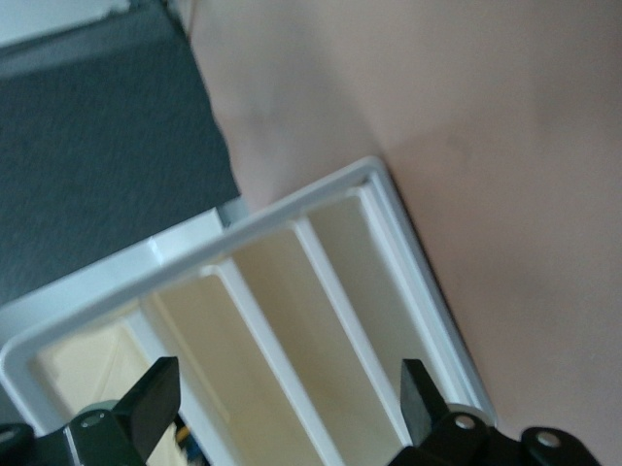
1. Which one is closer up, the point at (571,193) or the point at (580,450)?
point at (580,450)
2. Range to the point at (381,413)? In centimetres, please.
33.9
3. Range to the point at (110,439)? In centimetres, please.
9.5
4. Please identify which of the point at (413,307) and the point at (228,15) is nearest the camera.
point at (413,307)
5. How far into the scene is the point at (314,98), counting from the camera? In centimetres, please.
36.4
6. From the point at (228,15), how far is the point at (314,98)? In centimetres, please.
17.5
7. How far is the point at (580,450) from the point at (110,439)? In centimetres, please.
11.7
